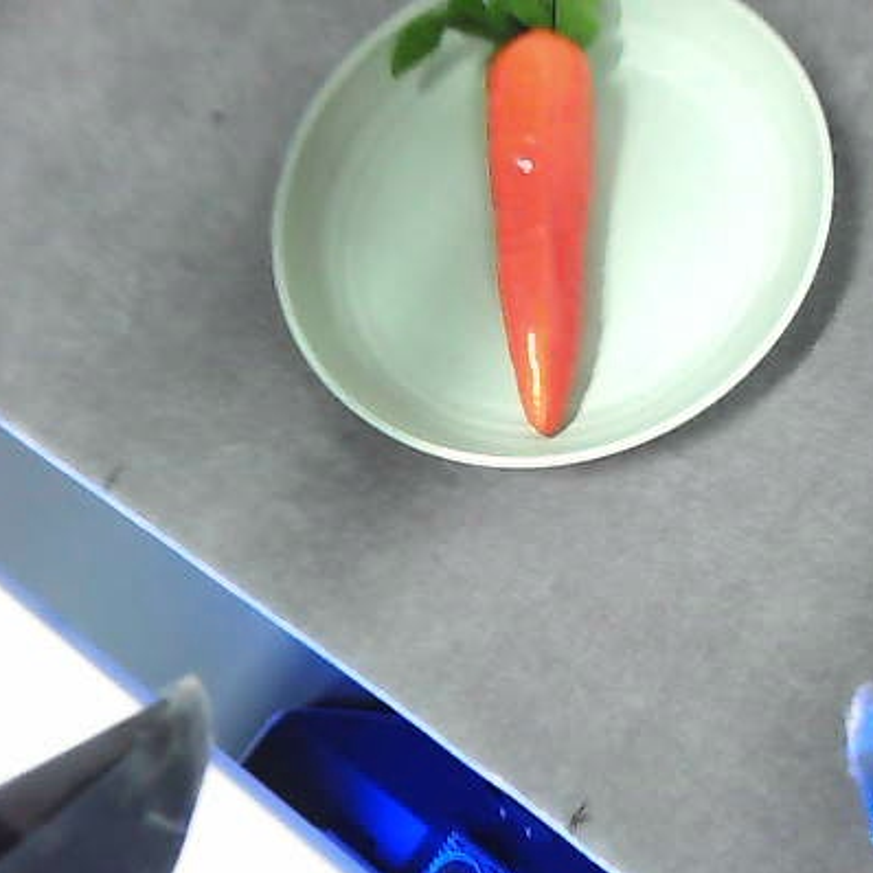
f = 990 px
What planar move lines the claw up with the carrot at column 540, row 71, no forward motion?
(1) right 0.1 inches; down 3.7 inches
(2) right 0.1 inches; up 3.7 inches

2

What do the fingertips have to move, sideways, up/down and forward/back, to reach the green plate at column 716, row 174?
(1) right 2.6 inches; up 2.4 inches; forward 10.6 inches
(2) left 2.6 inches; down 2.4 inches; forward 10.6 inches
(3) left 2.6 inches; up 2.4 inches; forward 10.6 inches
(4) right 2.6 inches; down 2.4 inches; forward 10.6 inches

1

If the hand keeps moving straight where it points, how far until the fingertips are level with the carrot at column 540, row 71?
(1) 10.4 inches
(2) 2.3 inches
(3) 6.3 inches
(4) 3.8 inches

1

